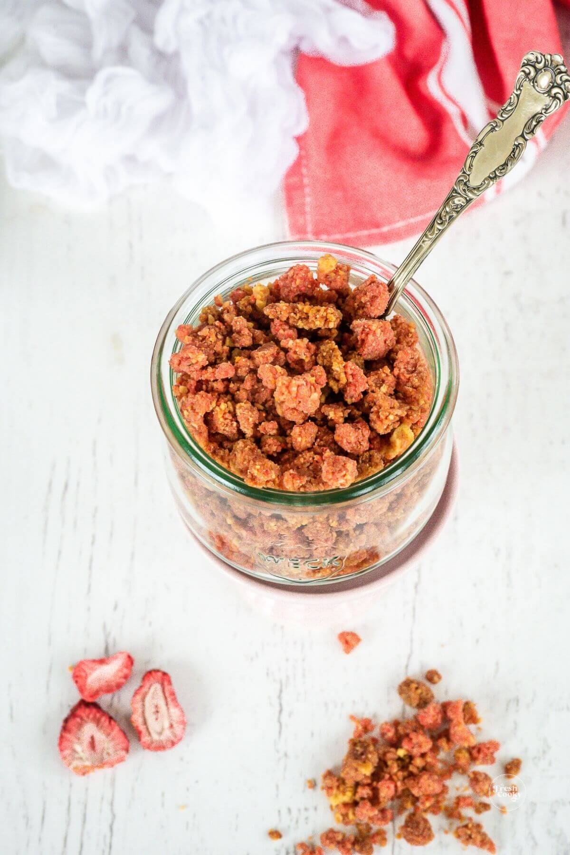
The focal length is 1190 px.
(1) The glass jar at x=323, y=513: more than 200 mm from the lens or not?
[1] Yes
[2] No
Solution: 1
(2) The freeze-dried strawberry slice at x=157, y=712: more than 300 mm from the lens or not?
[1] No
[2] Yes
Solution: 2
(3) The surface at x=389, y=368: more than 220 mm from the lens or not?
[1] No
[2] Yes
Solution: 2
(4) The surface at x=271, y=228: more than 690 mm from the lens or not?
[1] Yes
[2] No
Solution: 2
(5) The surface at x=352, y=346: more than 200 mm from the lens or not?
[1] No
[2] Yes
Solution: 2
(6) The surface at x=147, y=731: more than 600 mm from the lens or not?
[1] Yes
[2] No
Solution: 2
